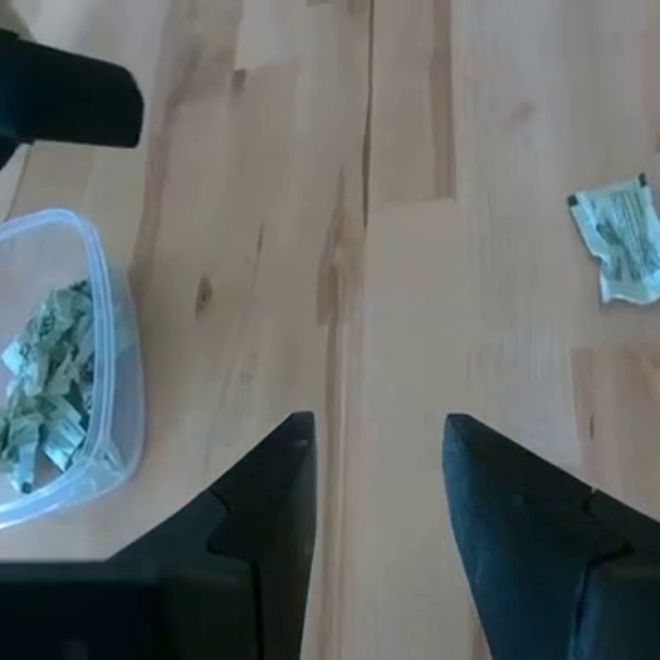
Distance from the claw tips to the white sachet near 618,220 is estimated at 196 millimeters.
